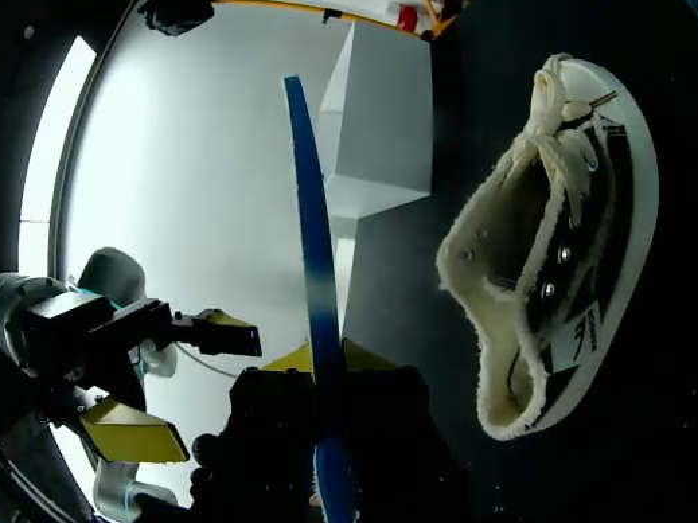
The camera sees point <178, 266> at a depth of 144 cm.
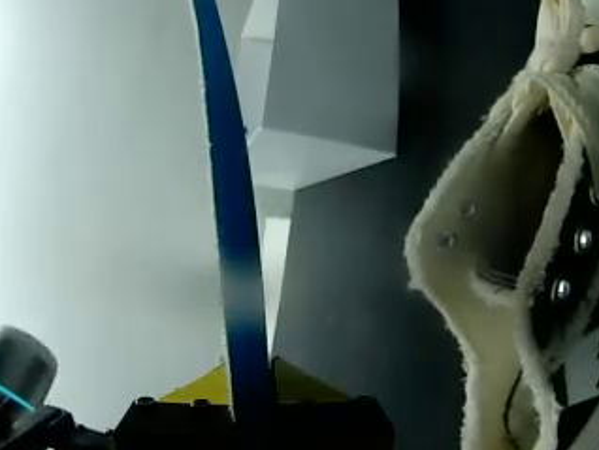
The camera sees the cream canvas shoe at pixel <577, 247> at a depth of 11 cm.
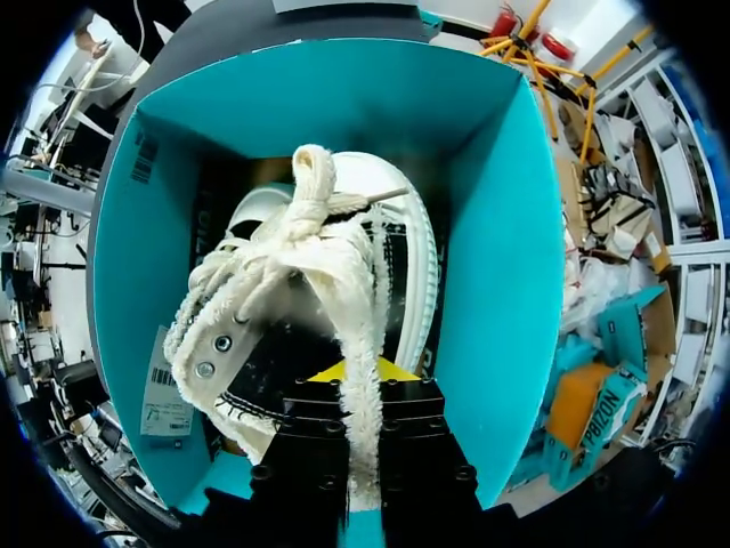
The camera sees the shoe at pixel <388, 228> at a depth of 12 cm.
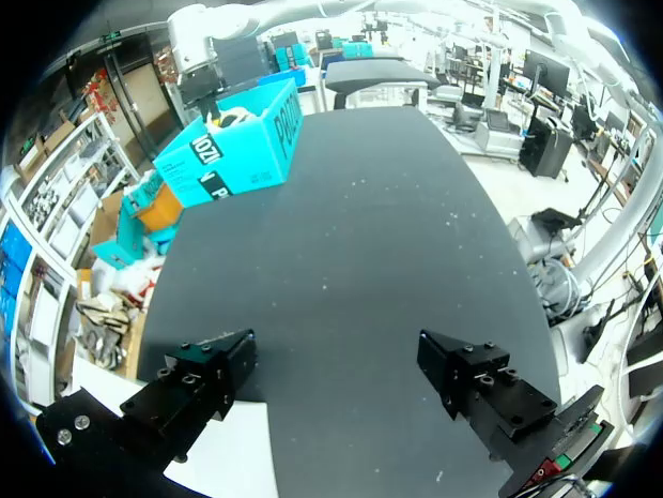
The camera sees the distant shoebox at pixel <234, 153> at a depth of 38 cm.
